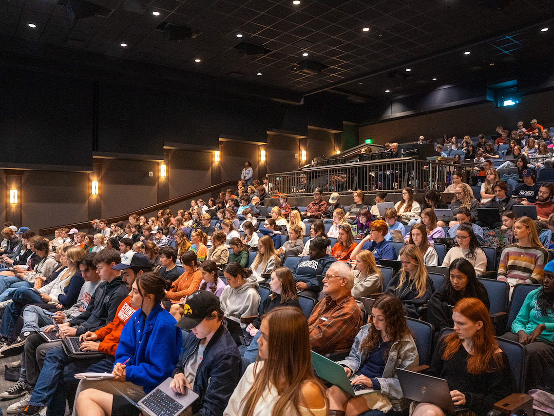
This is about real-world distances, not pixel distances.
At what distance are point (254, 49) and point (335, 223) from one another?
6.03 metres

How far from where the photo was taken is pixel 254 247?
20.1 feet

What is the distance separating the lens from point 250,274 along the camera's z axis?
3663 mm

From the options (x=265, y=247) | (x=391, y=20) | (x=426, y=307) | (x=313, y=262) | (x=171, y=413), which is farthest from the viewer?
(x=391, y=20)

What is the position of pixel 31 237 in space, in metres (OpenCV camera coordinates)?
(-4.17, 0.50, 6.56)

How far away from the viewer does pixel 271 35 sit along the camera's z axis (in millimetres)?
9273

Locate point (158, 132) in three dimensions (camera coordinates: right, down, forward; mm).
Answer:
(-3693, -2351, 12147)

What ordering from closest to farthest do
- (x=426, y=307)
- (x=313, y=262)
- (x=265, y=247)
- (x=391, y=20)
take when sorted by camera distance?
(x=426, y=307) → (x=313, y=262) → (x=265, y=247) → (x=391, y=20)

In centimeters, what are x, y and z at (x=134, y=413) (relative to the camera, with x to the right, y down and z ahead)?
(-81, 116, 221)

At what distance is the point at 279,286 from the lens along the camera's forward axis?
3.01 meters

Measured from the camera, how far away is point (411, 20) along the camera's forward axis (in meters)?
8.65

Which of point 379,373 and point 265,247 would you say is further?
point 265,247

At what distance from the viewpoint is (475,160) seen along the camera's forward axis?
9812mm

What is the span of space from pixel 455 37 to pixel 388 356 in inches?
385

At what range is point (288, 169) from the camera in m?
15.4

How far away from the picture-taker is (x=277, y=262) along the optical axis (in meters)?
4.39

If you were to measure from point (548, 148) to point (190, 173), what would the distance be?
10.1 m

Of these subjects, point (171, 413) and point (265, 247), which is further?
point (265, 247)

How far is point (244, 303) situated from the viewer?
11.0 ft

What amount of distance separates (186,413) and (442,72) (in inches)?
520

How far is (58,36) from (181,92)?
12.9ft

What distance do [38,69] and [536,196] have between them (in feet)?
37.1
